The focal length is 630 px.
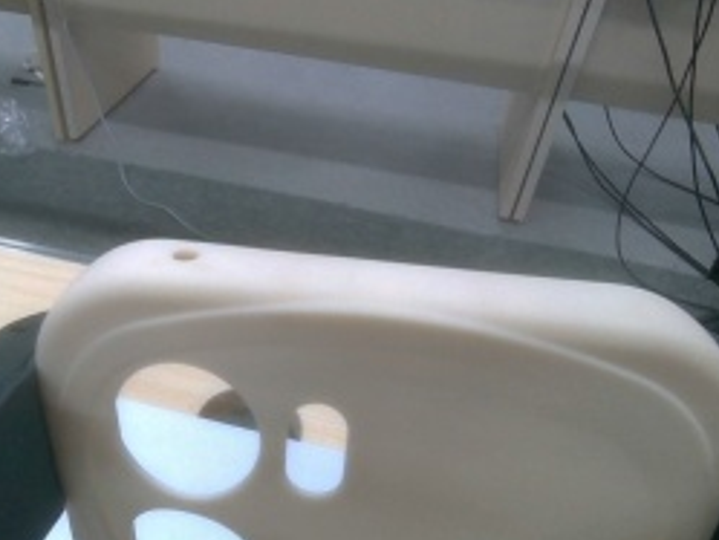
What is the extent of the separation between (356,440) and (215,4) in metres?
1.51

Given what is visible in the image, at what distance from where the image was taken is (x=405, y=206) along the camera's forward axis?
65.29 inches

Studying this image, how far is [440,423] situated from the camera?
0.229ft

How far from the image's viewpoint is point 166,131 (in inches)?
70.34

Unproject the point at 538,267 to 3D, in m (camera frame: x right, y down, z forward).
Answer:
(0.415, -0.005, 1.532)

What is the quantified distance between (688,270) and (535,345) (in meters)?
1.73

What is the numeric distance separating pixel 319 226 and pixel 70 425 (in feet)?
4.82

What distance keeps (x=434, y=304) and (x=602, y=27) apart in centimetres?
140.1

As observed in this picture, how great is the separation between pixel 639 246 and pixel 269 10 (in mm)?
1070

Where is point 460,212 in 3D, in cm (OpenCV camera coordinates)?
(25.5, -14.8, 166.9)

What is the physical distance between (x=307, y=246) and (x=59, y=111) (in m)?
0.79

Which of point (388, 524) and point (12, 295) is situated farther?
point (12, 295)

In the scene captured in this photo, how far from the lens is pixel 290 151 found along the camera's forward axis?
1795mm

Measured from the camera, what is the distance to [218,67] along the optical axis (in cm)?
216.8

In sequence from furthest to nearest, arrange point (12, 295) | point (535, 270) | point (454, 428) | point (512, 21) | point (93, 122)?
1. point (93, 122)
2. point (535, 270)
3. point (512, 21)
4. point (12, 295)
5. point (454, 428)

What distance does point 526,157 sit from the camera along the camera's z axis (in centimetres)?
153.9

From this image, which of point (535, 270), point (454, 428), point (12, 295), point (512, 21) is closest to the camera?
point (454, 428)

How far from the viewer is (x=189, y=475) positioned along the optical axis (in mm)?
241

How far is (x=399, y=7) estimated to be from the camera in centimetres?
135.7

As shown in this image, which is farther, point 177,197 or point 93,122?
point 93,122

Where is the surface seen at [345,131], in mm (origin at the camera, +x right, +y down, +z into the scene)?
(-49, -420, 1933)

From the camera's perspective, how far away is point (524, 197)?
1611 millimetres

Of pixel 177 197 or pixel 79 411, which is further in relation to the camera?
pixel 177 197
